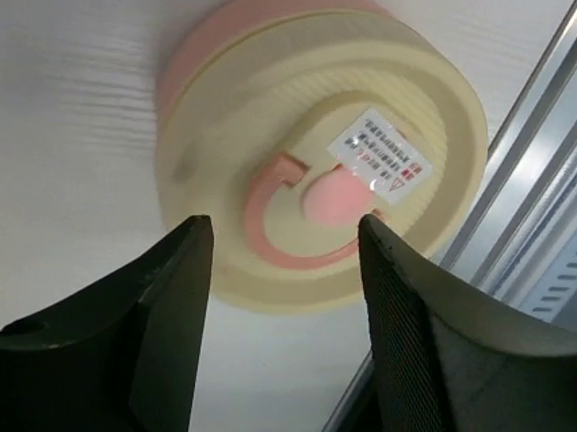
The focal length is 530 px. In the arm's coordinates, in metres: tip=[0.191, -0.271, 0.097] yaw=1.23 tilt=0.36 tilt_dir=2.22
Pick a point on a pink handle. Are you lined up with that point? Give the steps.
Pink handle: at (285, 172)
Going straight down, the gripper lands at: (267, 184)
Offset right in the image ≈ 0.005 m
Offset up in the image ≈ 0.003 m
Image right, in the arm's axes = (cos(yaw), sin(yaw)) = (cos(1.23), sin(1.23)) = (0.334, 0.942)
Image up, in the arm's axes = (-sin(yaw), cos(yaw)) = (-0.942, 0.334)
Move = offset right × image right + offset up × image up = 0.005 × (0.334, 0.942) + 0.003 × (-0.942, 0.334) = (-0.001, 0.006) m
Goal = tip + move = (0.191, -0.271) + (-0.001, 0.006) = (0.190, -0.265) m
Length of the move = √((-0.001)² + 0.006²) = 0.006 m
Lined up (within 0.02 m)? 0.006 < 0.02, so yes
